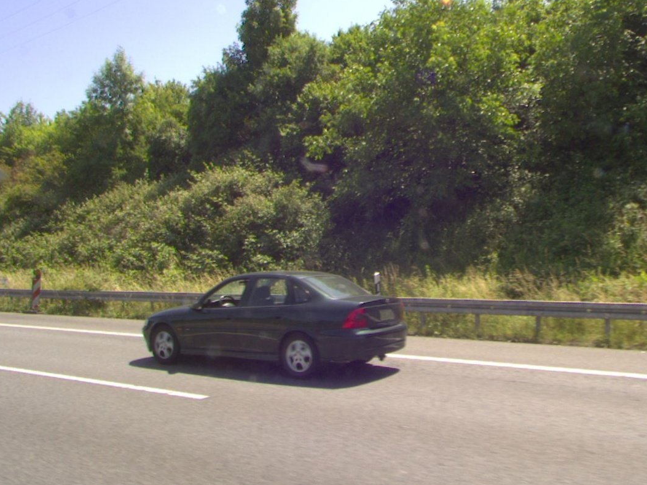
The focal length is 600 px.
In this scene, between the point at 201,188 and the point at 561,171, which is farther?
the point at 201,188

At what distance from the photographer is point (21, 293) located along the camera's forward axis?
23.3 meters

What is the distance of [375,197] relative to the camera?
20508mm

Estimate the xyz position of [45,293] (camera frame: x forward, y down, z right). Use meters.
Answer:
(22.36, 1.79, -9.86)

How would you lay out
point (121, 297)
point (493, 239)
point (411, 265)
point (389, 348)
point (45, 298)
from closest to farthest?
point (389, 348) < point (493, 239) < point (411, 265) < point (121, 297) < point (45, 298)

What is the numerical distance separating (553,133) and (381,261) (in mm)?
6613

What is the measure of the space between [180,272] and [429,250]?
8699 mm

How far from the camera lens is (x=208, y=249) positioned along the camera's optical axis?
23094 millimetres

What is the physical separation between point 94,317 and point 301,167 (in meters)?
10.2

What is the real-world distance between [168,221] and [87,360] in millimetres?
15180

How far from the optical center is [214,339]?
897 cm

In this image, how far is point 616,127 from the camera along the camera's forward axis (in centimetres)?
1820

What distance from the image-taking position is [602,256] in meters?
14.7

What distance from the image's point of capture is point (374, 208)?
2059 centimetres

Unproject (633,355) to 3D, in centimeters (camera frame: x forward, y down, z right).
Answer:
(995, 186, 534)

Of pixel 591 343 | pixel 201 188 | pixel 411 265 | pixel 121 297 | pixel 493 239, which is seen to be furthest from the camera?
pixel 201 188

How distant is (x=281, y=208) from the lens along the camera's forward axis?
21.2 meters

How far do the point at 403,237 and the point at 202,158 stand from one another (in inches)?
605

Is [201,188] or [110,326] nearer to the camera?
[110,326]

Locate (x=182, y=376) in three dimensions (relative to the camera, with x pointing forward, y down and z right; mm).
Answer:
(8552, 1796, -1947)

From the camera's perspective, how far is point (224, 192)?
79.7ft

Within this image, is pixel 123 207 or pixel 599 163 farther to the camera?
pixel 123 207

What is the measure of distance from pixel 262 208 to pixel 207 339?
42.9 ft
